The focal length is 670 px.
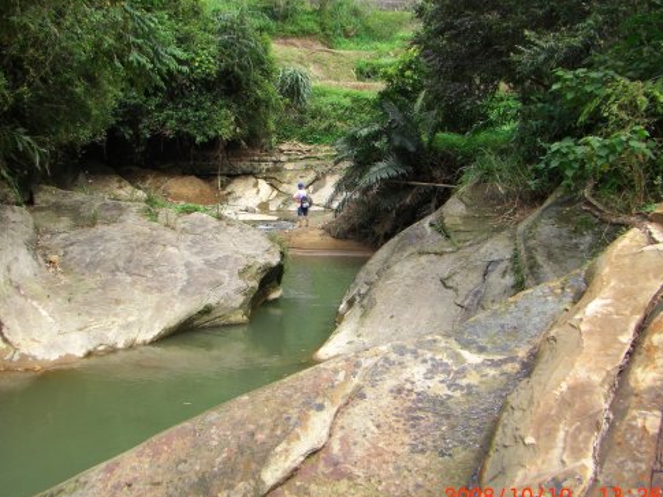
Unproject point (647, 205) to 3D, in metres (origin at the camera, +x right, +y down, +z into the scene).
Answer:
(2.68, -0.37, 5.85)

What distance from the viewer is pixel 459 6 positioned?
447 inches

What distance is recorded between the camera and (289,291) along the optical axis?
1108 centimetres

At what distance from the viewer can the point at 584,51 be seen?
8822 mm

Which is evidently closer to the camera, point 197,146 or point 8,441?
point 8,441

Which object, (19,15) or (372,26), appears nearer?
(19,15)

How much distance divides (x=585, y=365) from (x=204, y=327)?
21.6 ft

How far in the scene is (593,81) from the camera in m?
6.31

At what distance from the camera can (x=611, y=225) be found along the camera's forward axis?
6.05 m

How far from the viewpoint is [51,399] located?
6010 millimetres

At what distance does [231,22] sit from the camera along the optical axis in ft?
63.4

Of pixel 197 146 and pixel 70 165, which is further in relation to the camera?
pixel 197 146

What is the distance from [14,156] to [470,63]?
7512mm

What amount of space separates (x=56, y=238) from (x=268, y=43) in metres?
13.8

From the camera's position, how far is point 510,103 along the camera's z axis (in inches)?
555

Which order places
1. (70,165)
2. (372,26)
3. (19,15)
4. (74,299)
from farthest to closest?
(372,26), (70,165), (74,299), (19,15)

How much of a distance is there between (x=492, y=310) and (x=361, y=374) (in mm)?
963

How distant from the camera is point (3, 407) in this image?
5753 mm

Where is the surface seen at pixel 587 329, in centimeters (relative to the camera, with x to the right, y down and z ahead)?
(100, 32, 268)

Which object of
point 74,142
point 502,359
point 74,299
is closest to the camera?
point 502,359

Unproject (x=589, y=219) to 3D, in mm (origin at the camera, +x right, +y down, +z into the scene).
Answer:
(2370, -269, 6305)

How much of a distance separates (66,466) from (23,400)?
143cm

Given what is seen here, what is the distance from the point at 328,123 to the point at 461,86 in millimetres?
11929
